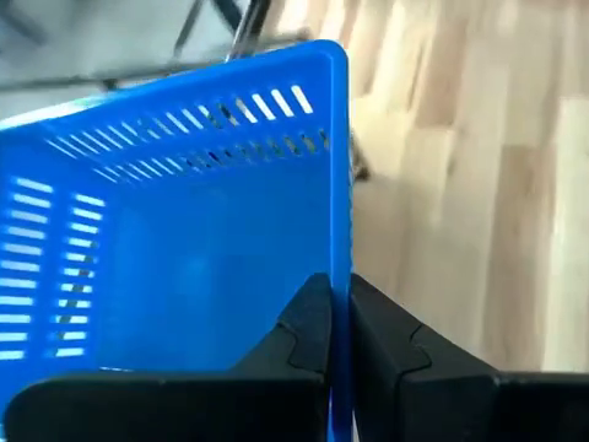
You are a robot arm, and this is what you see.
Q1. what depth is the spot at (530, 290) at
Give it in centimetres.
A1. Around 30.4 centimetres.

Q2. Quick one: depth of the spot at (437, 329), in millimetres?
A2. Around 323 millimetres.

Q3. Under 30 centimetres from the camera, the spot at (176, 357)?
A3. Yes.

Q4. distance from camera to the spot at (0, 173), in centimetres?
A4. Around 18.1 centimetres.

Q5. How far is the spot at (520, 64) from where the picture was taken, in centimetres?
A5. Around 37.7 centimetres.

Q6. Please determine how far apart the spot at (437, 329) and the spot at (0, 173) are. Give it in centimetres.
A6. Around 30.8 centimetres.

